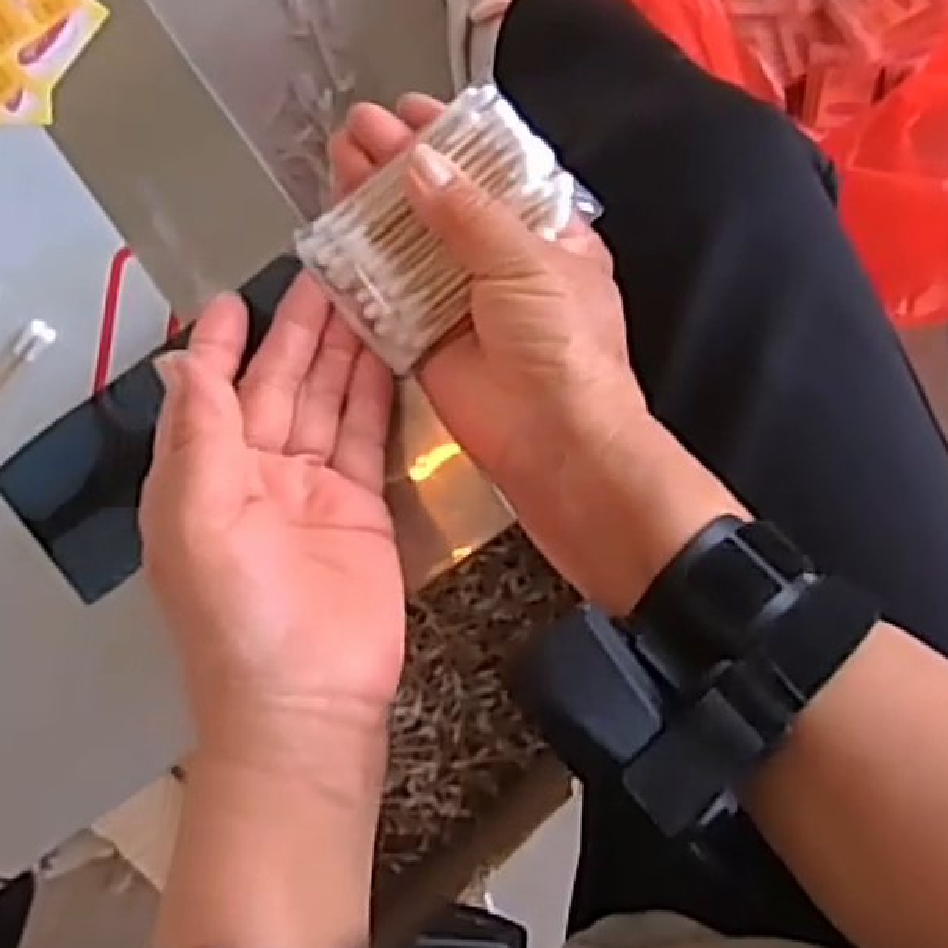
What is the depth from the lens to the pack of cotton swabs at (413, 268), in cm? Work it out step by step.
Edge pixels: (340, 312), (546, 141)
Physical size across the line of sight ≈ 9.1 cm
Size in pixels = √((546 - 340)² + (312 - 141)²) = 268 px
Focal length ≈ 1170 px
Depth = focal length × physical size / size in pixels = 1170 × 9.1 / 268 = 39.7 cm
